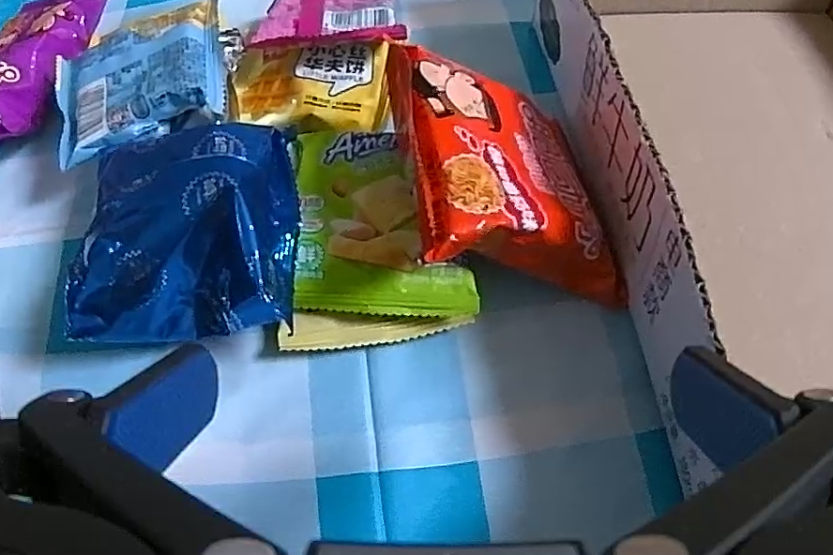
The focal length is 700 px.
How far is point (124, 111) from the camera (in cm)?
26.0
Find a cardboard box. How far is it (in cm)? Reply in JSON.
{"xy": [820, 197], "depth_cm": 27.9}
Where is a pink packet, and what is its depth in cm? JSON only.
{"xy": [356, 11], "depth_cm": 31.6}
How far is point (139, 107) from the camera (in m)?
0.26
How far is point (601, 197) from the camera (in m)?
0.27
